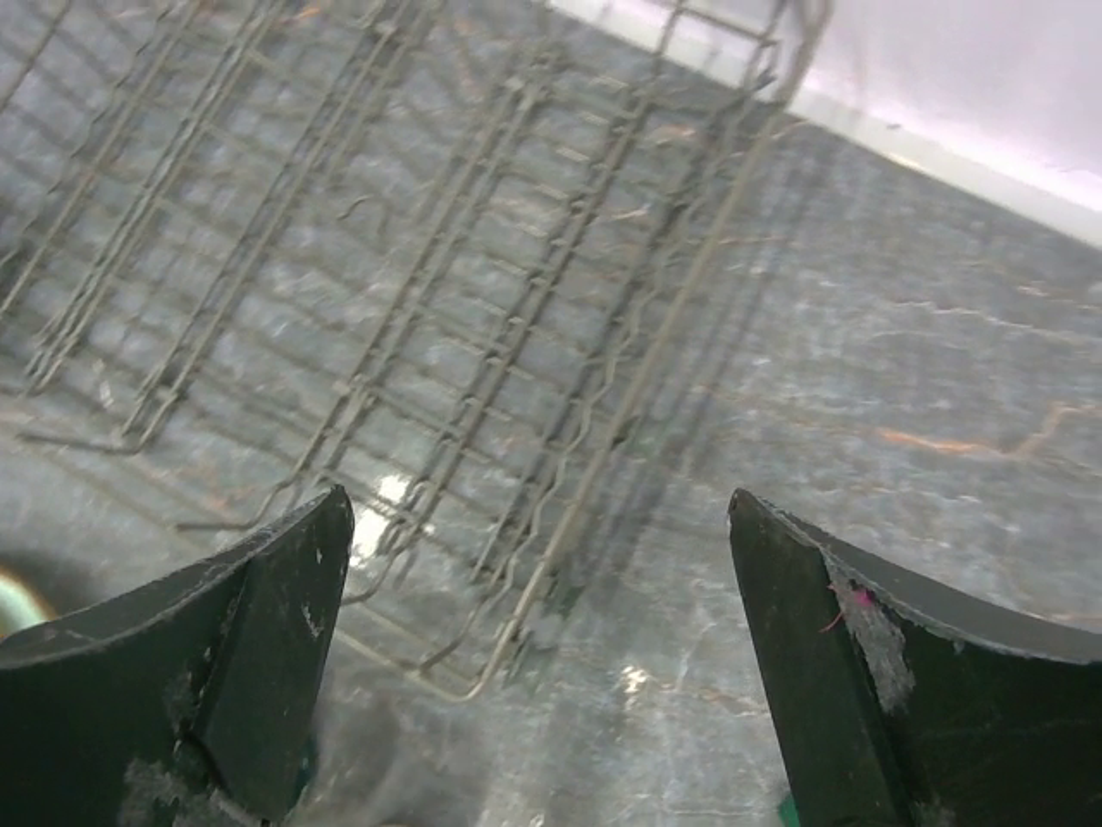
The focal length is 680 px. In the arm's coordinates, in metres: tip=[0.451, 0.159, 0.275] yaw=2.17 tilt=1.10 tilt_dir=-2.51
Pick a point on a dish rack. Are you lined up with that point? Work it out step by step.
Dish rack: pixel (384, 250)
Where the gripper would land if lowered straight down: (572, 550)
Gap right in the image ≈ -0.120 m
Gap up in the image ≈ 0.195 m
Image right, in the arm's axes = (cos(yaw), sin(yaw)) = (cos(2.17), sin(2.17)) = (-0.564, 0.826)
Image up, in the arm's axes = (-sin(yaw), cos(yaw)) = (-0.826, -0.564)
Move = gap right × image right + gap up × image up = -0.120 × (-0.564, 0.826) + 0.195 × (-0.826, -0.564) = (-0.093, -0.209) m
Target = tip + move = (0.451, 0.159) + (-0.093, -0.209) = (0.358, -0.050) m
Length of the move = √((-0.093)² + (-0.209)²) = 0.229 m
Lined up (within 0.02 m)? 0.229 ≥ 0.02, so no
